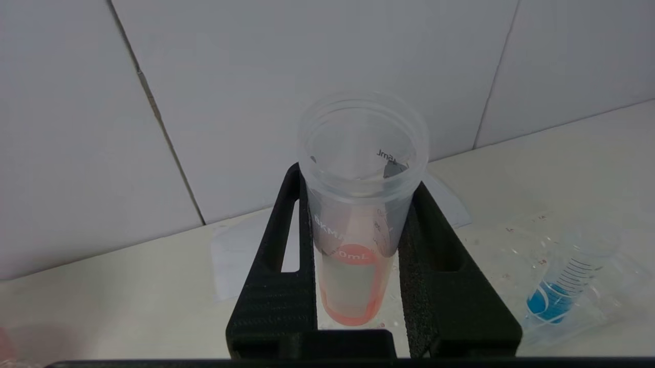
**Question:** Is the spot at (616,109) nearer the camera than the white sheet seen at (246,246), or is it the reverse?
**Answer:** the white sheet seen at (246,246)

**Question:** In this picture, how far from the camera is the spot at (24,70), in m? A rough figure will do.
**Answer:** about 0.25 meters

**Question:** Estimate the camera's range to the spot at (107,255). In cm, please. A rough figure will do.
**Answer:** about 38 centimeters

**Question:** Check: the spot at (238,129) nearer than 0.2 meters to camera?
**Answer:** no

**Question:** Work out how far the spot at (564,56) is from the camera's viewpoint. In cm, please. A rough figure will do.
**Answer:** about 44 centimeters

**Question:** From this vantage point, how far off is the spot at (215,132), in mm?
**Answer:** about 341 millimeters

